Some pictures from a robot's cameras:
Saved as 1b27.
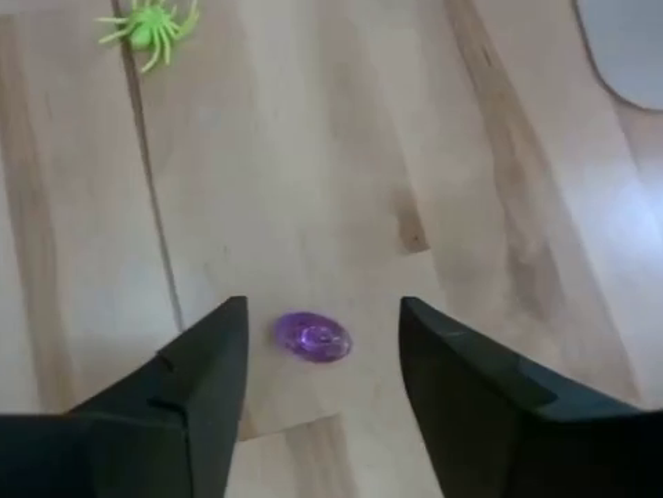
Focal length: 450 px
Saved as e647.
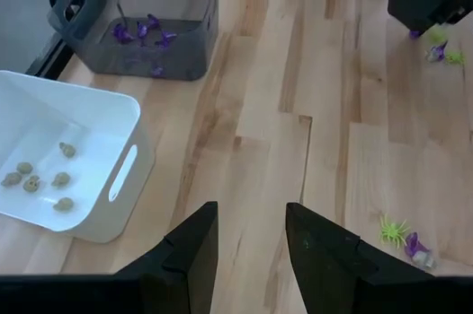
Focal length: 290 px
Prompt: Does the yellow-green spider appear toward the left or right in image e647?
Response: right

